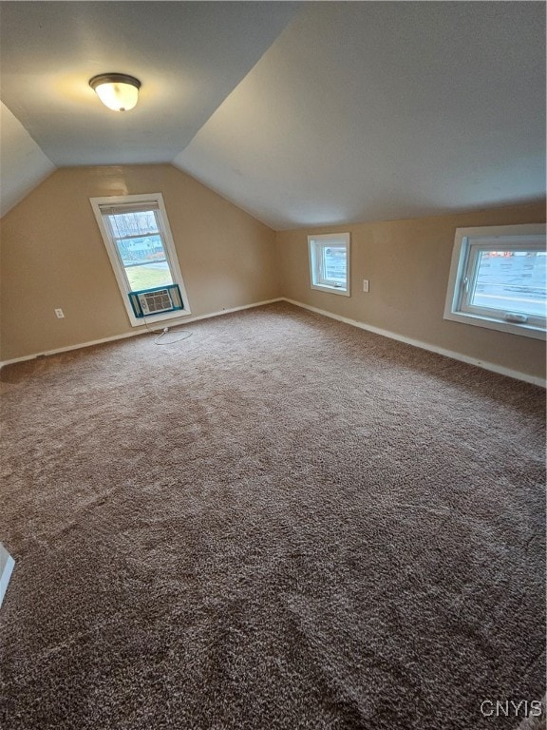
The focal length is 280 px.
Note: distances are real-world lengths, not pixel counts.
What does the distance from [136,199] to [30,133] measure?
1.36 meters

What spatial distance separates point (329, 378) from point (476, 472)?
1167 mm

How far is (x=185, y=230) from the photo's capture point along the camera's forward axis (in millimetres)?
3684

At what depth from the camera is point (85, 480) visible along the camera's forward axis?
1.60m

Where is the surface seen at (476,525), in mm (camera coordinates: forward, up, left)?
(1175, -683, -865)

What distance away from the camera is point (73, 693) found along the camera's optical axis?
2.77ft

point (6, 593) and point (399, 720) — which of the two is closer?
point (399, 720)

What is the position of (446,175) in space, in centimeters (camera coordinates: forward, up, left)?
(171, 118, -108)

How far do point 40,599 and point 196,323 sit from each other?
3.29 metres

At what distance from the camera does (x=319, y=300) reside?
12.7 feet

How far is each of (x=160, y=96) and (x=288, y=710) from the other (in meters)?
2.94

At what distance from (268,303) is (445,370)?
2.92 meters

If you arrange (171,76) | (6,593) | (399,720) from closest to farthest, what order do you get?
(399,720) < (6,593) < (171,76)

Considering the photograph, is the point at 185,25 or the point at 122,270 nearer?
the point at 185,25

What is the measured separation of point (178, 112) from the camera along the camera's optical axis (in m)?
2.01

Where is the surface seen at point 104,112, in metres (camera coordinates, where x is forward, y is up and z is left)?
(1.85, 1.70, 1.14)

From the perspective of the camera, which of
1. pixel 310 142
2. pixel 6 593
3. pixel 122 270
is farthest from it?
pixel 122 270

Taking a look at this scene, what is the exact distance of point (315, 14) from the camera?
110cm

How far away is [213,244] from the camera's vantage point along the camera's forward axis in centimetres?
391

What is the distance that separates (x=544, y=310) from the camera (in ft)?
6.17

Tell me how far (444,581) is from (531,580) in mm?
297

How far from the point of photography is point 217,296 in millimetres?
4195

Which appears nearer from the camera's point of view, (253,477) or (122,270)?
(253,477)
